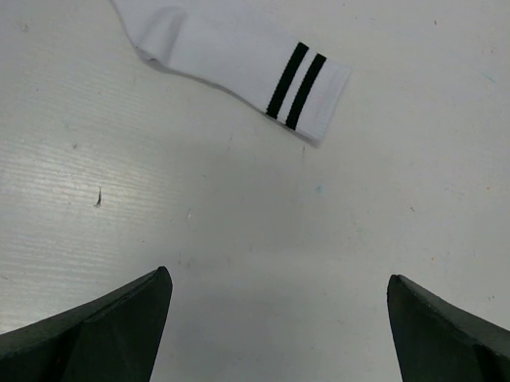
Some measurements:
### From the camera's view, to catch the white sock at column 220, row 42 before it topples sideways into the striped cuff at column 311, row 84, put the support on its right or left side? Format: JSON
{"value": "right"}

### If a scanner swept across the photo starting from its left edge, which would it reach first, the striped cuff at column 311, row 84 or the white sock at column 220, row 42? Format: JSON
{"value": "the white sock"}

